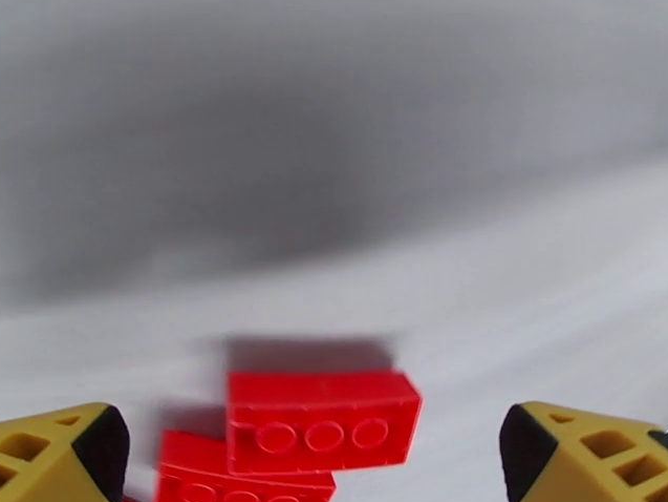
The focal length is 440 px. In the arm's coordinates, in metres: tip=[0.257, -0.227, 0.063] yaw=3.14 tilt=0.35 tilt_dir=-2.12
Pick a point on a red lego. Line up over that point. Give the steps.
Red lego: at (293, 423)
Where the gripper would land: (274, 346)
Gap right in the image ~ 0.002 m
Gap up in the image ~ -0.017 m
Image right, in the arm's axes = (cos(yaw), sin(yaw)) = (cos(3.14), sin(3.14)) = (-1.000, 0.002)
Image up, in the arm's axes = (-sin(yaw), cos(yaw)) = (-0.002, -1.000)
Move = gap right * image right + gap up * image up = 0.002 * (-1.000, 0.002) + (-0.017) * (-0.002, -1.000) = (-0.002, 0.017) m
Target = tip + move = (0.257, -0.227) + (-0.002, 0.017) = (0.255, -0.210) m
Length of the move = sqrt((-0.002)**2 + 0.017**2) = 0.017 m
Lined up already (within 0.02 m)? 0.017 < 0.02, so yes
